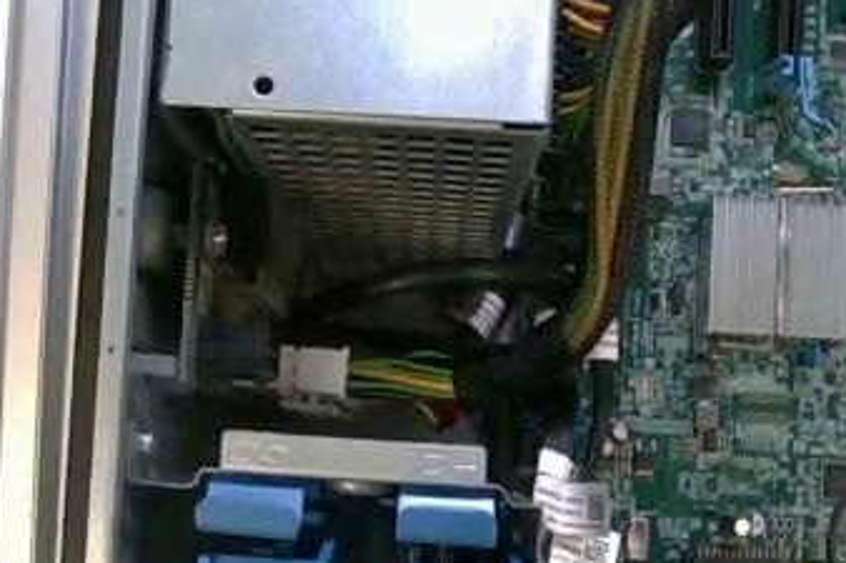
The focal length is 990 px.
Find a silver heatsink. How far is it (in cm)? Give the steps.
Position in the image: (779, 263)
Edges: (780, 191), (780, 336)
Size in pixels = 336 - 191 = 145 px
Real size: about 4.4 cm
Depth = focal length * real size / size in pixels = 990 * 4.4 / 145 = 30.0 cm
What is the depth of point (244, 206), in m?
0.191
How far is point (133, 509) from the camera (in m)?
0.156
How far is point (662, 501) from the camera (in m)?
0.296
